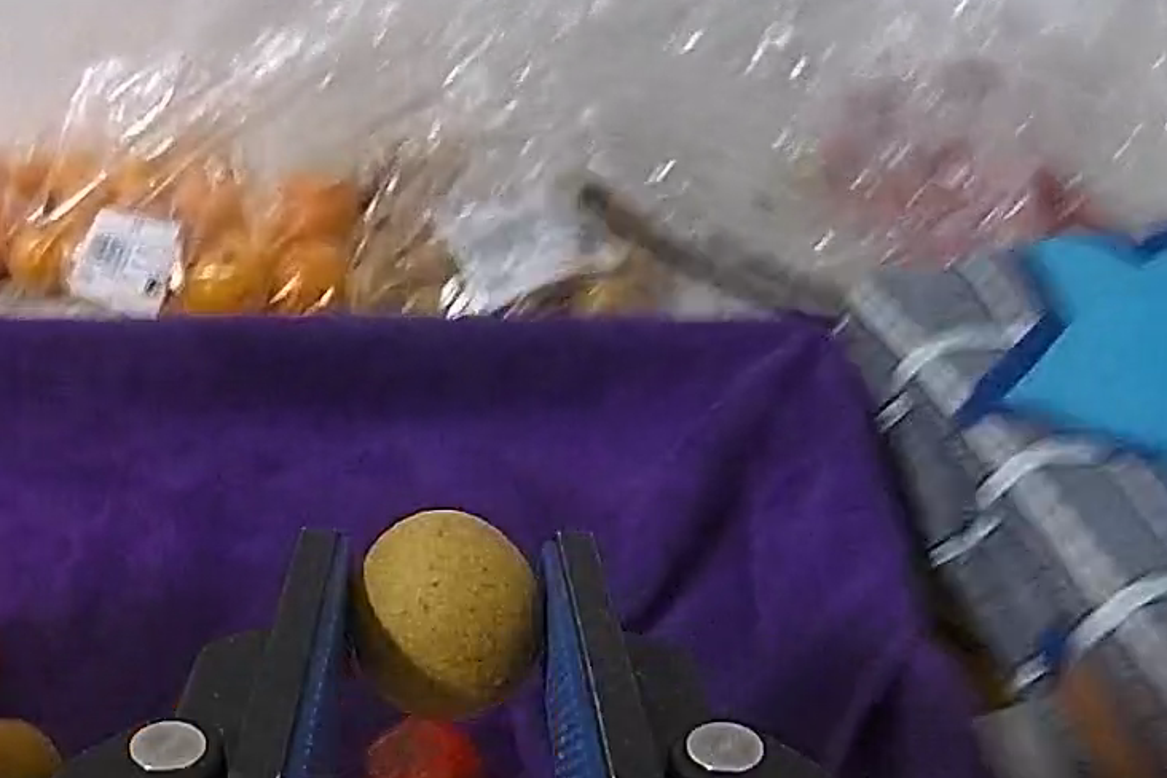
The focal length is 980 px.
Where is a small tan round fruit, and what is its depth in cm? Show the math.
Position in the image: (440, 589)
Endpoints: (444, 510), (444, 718)
Size in the image = 718 − 510 = 208 px
Actual size ≈ 2.5 cm
Depth = focal length × actual size / size in the image = 980 × 2.5 / 208 = 11.8 cm
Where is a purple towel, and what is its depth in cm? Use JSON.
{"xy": [112, 488], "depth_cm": 29.6}
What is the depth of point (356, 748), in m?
0.208
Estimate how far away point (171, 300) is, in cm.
35.8
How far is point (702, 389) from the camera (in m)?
0.271
